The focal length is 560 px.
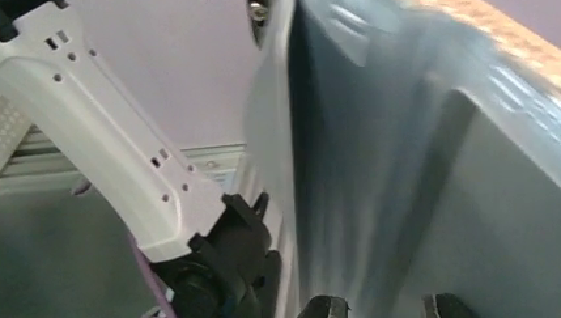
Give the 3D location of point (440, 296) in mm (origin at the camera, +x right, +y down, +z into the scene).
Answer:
(25, 21, 86)

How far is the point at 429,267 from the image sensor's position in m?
0.093

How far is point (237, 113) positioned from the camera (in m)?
0.780

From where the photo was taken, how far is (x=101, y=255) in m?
0.691

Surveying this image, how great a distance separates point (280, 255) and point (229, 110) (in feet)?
0.773

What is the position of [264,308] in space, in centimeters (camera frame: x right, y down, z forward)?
(-1.2, 14.2, 55.6)

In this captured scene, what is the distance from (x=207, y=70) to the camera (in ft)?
2.438

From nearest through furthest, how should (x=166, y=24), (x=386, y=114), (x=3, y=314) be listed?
(x=386, y=114) → (x=3, y=314) → (x=166, y=24)

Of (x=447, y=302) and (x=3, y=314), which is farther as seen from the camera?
(x=3, y=314)

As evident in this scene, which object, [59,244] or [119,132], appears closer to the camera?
[119,132]

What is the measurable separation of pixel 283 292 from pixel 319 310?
1.700 ft

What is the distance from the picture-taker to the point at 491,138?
7.0 cm

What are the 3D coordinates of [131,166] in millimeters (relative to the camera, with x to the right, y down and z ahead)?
(-102, 5, 421)

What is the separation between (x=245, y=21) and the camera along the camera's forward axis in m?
0.694

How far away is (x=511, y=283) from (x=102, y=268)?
0.646 m

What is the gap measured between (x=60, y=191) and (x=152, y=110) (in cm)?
16.1

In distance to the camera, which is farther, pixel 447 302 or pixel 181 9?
pixel 181 9

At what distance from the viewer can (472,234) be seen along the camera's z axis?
80 millimetres

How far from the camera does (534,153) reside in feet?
0.212

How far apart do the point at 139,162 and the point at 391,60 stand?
1.188 feet

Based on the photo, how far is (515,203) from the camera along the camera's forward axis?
7.0cm

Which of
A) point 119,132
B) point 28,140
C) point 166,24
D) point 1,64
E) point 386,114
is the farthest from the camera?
point 28,140

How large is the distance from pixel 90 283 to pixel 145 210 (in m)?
0.269
